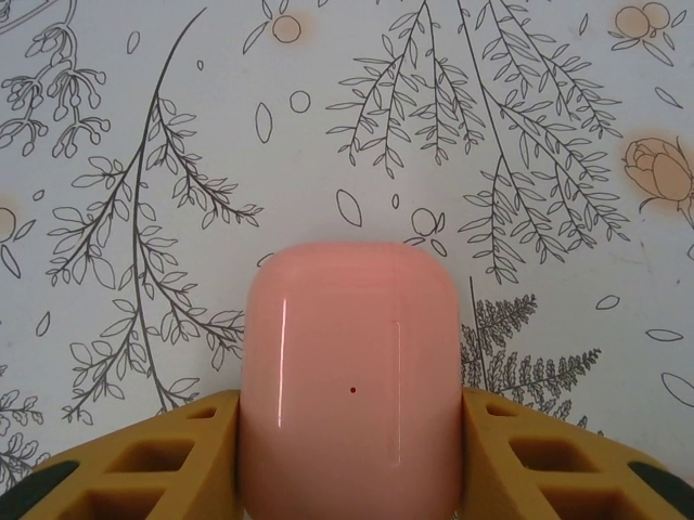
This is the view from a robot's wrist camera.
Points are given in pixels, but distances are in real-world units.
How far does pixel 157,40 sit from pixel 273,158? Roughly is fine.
Somewhere around 5 cm.
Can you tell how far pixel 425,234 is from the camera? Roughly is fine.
The depth is 11 cm.
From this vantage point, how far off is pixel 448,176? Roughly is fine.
Somewhere near 11 cm.
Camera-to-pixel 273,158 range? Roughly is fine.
That's 11 cm.
